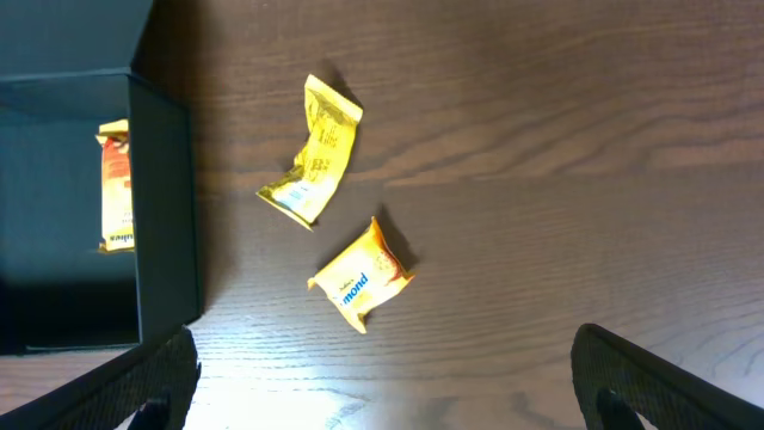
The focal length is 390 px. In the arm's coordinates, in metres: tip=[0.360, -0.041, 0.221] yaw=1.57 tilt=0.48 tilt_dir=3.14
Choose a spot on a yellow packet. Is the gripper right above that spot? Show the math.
Yellow packet: at (301, 191)
Where the gripper would land: (379, 273)
Offset right in the picture ≈ -0.059 m
Offset up in the picture ≈ 0.062 m
Picture right, in the arm's axes = (cos(yaw), sin(yaw)) = (cos(1.57), sin(1.57)) = (0.001, 1.000)
Picture up, in the arm's axes = (-sin(yaw), cos(yaw)) = (-1.000, 0.001)
Move = offset right · picture right + offset up · picture up = -0.059 · (0.001, 1.000) + 0.062 · (-1.000, 0.001) = (-0.062, -0.059) m
Goal = tip + move = (0.360, -0.041) + (-0.062, -0.059) = (0.298, -0.100) m
Length of the move = √((-0.062)² + (-0.059)²) = 0.086 m
Lined up (within 0.02 m)? 0.086 ≥ 0.02, so no
